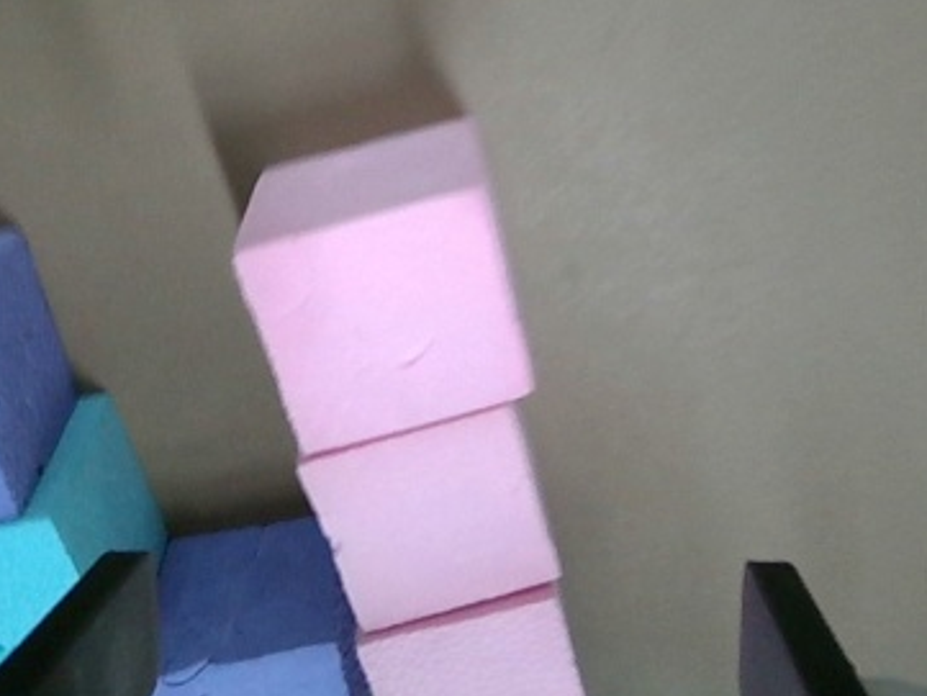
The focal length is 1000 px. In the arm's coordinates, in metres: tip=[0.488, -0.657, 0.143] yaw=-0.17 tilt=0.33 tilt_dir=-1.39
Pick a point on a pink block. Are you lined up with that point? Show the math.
Pink block: pixel (365, 255)
Spot straight below the gripper: (428, 351)
Offset right in the picture ≈ -0.014 m
Offset up in the picture ≈ 0.026 m
Picture right, in the arm's axes = (cos(yaw), sin(yaw)) = (cos(-0.17), sin(-0.17)) = (0.986, -0.169)
Picture up, in the arm's axes = (-sin(yaw), cos(yaw)) = (0.169, 0.986)
Move = offset right * picture right + offset up * picture up = -0.014 * (0.986, -0.169) + 0.026 * (0.169, 0.986) = (-0.009, 0.028) m
Target = tip + move = (0.488, -0.657) + (-0.009, 0.028) = (0.479, -0.629) m
Distance to move = sqrt((-0.009)^2 + 0.028^2) = 0.029 m
Lined up (within 0.02 m)? 0.029 >= 0.02, so no
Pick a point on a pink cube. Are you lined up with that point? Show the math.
Pink cube: pixel (430, 512)
Spot straight below the gripper: (428, 351)
Offset right in the picture ≈ -0.002 m
Offset up in the picture ≈ -0.046 m
Picture right, in the arm's axes = (cos(yaw), sin(yaw)) = (cos(-0.17), sin(-0.17)) = (0.986, -0.169)
Picture up, in the arm's axes = (-sin(yaw), cos(yaw)) = (0.169, 0.986)
Move = offset right * picture right + offset up * picture up = -0.002 * (0.986, -0.169) + (-0.046) * (0.169, 0.986) = (-0.010, -0.045) m
Target = tip + move = (0.488, -0.657) + (-0.010, -0.045) = (0.478, -0.702) m
Distance to move = sqrt((-0.010)^2 + (-0.045)^2) = 0.046 m
Lined up (within 0.02 m)? 0.046 >= 0.02, so no
